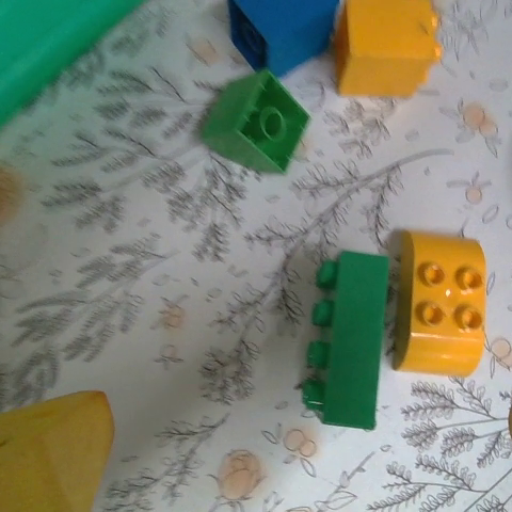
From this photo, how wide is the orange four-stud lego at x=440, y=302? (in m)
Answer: roughly 0.035 m
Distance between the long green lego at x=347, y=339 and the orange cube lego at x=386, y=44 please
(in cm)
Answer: roughly 12.7 cm
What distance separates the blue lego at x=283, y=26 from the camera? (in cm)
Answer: roughly 17.6 cm
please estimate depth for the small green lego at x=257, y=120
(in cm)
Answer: roughly 17.7 cm
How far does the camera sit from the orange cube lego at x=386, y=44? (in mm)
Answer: roughly 179 mm
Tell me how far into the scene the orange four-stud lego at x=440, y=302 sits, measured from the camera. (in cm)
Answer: roughly 16.9 cm
